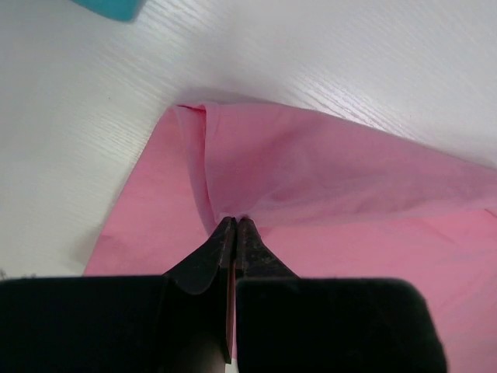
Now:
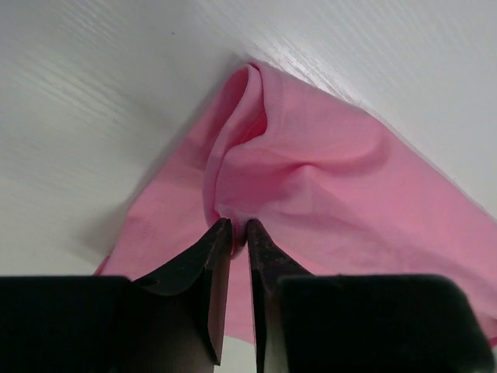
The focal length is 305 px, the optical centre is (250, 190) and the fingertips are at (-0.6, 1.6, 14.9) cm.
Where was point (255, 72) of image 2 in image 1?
[185, 110]
